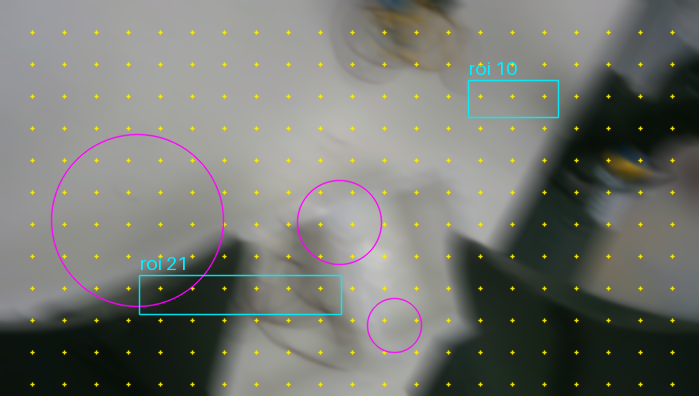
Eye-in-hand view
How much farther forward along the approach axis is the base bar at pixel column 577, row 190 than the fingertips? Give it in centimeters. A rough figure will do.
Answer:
roughly 24 centimetres
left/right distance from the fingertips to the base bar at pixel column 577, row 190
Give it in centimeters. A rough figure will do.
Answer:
30 centimetres to the right
